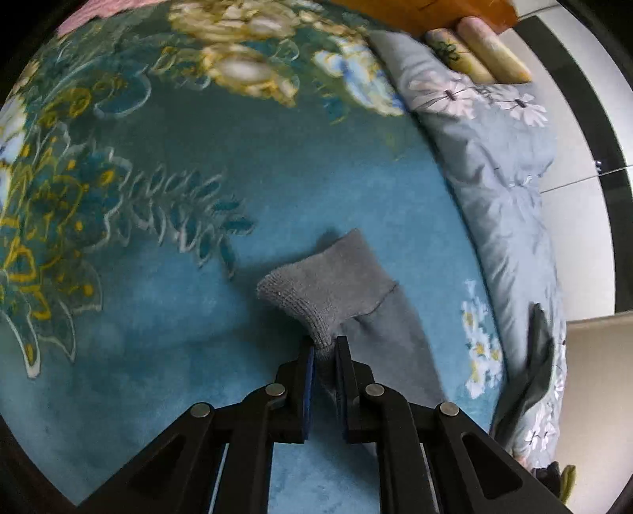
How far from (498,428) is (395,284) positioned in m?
0.405

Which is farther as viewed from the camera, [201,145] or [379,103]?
[379,103]

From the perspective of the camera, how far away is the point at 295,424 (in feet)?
0.207

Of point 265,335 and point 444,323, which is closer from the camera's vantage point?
point 265,335

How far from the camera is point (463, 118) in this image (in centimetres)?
26.3

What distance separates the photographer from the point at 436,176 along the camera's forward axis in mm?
276

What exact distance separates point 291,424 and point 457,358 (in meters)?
0.253

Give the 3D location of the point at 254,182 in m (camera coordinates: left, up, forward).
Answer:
(0.044, 0.061, 0.150)

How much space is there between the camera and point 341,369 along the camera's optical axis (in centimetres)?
9.1

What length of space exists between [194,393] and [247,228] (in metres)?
0.103

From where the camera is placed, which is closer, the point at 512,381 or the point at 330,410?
the point at 330,410

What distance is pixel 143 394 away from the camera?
95 mm

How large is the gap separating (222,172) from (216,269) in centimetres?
6.4

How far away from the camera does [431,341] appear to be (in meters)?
0.218

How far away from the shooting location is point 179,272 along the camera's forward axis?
0.389ft

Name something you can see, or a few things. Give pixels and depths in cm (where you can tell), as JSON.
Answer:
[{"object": "teal flowered blanket", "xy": [166, 276]}, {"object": "pale blue daisy-print quilt", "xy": [506, 189], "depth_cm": 27.8}]

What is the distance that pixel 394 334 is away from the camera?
180 millimetres

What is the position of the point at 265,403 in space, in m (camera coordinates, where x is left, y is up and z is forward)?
(0.017, -0.041, 0.067)
